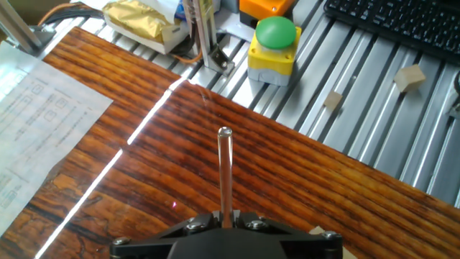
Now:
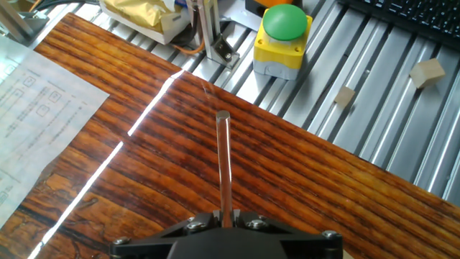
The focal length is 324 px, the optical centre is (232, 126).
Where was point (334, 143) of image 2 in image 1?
[324, 143]
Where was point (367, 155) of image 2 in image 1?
[355, 153]
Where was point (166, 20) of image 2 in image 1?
[166, 32]
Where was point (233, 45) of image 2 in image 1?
[228, 55]
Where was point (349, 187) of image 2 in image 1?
[339, 183]
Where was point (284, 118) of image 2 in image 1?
[277, 120]
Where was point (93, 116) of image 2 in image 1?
[97, 120]
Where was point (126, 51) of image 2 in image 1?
[128, 61]
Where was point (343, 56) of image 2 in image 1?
[332, 64]
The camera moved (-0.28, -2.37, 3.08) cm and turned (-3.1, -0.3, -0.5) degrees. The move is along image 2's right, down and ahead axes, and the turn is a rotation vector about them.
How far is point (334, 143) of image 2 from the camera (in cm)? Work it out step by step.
Match in image 1: (324, 143)
Lens distortion: small
Without the rotation = (324, 143) rotated by (3.1, 0.3, 0.5) degrees = (326, 126)
Disparity in y = 126 - 143 = -17 px
Pixels from centre = 126 - 126 = 0 px
Depth = (focal length * move down - pixels from centre * move ahead) / disparity = (324 * (-2.37) - 0 * 3.08) / (-17) = (-767.88 - 0) / (-17) = -767.88 / (-17) = 45.2 cm
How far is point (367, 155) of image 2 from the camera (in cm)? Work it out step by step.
Match in image 1: (355, 153)
Lens distortion: small
Without the rotation = (355, 153) rotated by (3.1, 0.3, 0.5) degrees = (356, 137)
Disparity in y = 137 - 155 = -18 px
Pixels from centre = 137 - 126 = 11 px
Depth = (focal length * move down - pixels from centre * move ahead) / disparity = (324 * (-2.37) - 11 * 3.08) / (-18) = (-767.88 - 33.88) / (-18) = -801.76 / (-18) = 44.5 cm
